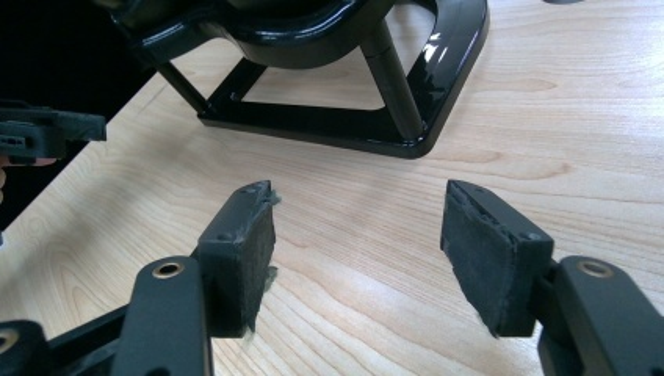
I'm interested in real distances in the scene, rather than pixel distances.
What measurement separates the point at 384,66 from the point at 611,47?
143 mm

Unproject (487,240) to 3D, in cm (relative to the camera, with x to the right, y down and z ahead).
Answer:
(3.6, 1.2, 7.8)

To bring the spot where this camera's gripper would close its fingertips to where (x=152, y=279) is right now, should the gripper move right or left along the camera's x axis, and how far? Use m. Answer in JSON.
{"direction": "left", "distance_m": 0.043}

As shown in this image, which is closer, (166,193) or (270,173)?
(270,173)

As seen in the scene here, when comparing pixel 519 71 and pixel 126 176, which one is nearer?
pixel 519 71

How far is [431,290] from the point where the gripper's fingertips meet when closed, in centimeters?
8.2

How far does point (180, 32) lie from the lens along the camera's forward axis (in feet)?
0.796

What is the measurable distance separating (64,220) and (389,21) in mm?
426

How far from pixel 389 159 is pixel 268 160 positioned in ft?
0.356

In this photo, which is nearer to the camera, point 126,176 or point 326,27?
point 326,27

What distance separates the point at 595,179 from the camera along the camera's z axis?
163 millimetres

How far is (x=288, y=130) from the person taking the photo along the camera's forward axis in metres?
0.282

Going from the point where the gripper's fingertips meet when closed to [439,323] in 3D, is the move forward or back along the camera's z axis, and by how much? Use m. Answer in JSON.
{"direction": "forward", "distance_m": 0.046}

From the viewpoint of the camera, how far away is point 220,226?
7.5cm

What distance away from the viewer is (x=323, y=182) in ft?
0.799

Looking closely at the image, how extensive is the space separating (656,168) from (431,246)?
4.20 inches

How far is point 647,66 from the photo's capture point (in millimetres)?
184

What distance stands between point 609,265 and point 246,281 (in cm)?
7.3

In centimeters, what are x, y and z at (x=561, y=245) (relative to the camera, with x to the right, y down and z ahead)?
(10.5, 2.6, 15.4)

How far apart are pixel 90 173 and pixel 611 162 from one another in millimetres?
532

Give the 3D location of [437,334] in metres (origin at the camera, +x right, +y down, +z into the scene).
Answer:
(0.049, 0.068, 0.156)

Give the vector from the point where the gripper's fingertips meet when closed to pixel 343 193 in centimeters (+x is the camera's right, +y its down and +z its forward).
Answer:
(0.0, -0.3, 11.7)

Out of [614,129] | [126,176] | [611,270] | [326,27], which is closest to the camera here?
[611,270]

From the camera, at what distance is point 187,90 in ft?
1.121

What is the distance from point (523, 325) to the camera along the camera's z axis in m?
0.074

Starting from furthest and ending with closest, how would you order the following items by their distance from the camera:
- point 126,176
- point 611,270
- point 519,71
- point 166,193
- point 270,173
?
point 126,176 → point 166,193 → point 270,173 → point 519,71 → point 611,270

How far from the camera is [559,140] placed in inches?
7.18
